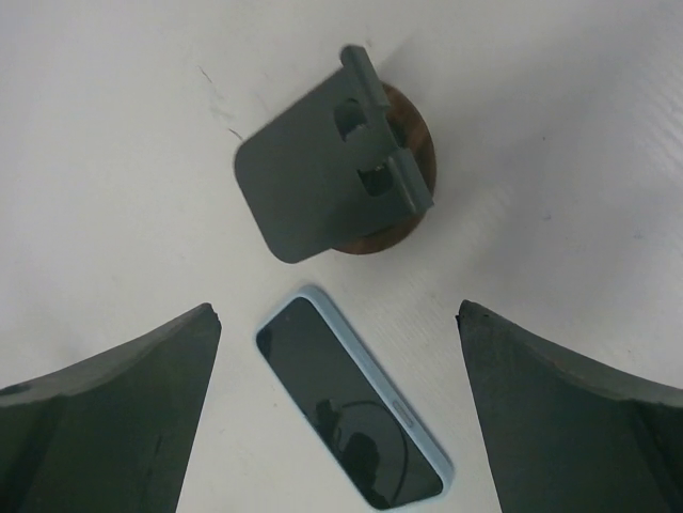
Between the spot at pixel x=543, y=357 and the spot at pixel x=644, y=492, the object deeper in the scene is the spot at pixel x=543, y=357.
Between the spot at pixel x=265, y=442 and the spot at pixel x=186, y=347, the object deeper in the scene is the spot at pixel x=265, y=442.
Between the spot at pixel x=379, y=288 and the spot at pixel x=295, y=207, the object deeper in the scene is the spot at pixel x=379, y=288.
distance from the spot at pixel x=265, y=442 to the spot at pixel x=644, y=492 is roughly 32 centimetres
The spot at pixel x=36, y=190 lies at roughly 44 centimetres from the camera.
